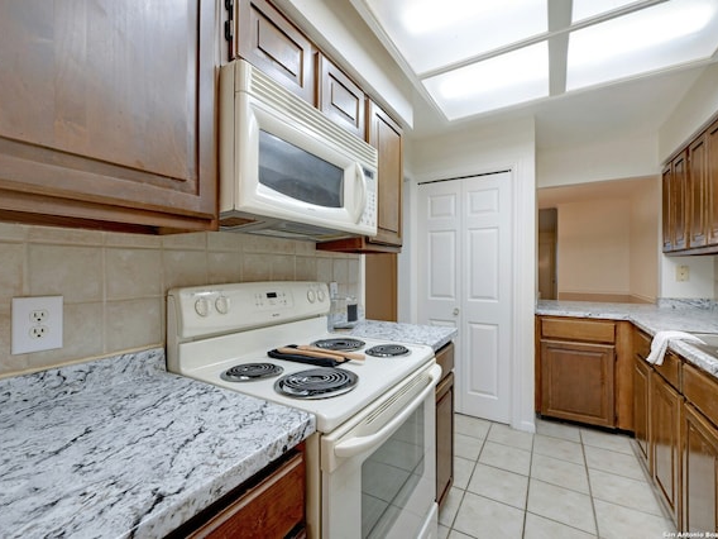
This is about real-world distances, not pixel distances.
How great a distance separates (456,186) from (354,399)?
7.61 feet

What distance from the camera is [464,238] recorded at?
8.77 ft

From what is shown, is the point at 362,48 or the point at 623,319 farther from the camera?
the point at 623,319

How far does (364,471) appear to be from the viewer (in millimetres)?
857

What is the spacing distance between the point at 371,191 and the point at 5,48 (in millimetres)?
1072

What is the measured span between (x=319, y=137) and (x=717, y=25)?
1724mm

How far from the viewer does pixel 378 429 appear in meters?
0.86

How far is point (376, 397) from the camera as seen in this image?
2.91 feet

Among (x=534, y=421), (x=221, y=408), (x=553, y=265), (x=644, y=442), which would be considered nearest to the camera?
(x=221, y=408)

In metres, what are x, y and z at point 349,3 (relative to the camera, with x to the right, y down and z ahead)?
(-0.04, -1.06, 1.29)

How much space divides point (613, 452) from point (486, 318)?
115cm

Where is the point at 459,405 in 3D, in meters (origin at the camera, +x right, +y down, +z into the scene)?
(0.85, 1.14, 2.71)

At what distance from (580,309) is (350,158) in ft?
7.66

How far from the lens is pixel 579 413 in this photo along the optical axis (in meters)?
2.40

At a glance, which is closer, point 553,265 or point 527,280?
point 527,280

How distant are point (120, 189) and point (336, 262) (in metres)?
1.23

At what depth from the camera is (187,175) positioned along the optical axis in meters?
0.79

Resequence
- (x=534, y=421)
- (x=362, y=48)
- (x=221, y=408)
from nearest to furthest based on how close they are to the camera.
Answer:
(x=221, y=408) < (x=362, y=48) < (x=534, y=421)

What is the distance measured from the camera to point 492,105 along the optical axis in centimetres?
206

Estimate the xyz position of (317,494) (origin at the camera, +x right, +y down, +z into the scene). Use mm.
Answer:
(-88, 487, 708)

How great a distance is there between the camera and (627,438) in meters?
2.27

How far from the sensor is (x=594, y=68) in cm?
167

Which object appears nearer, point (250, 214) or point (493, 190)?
point (250, 214)
